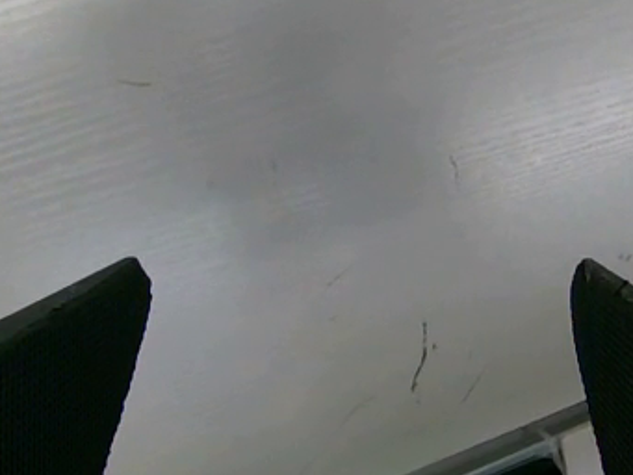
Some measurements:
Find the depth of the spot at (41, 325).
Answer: 11.0 cm.
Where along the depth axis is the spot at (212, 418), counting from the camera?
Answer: 36.6 cm.
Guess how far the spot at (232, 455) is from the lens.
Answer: 37.7 cm.
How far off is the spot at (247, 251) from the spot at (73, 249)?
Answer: 7.4 cm.
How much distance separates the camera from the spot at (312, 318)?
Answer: 35.8 cm.
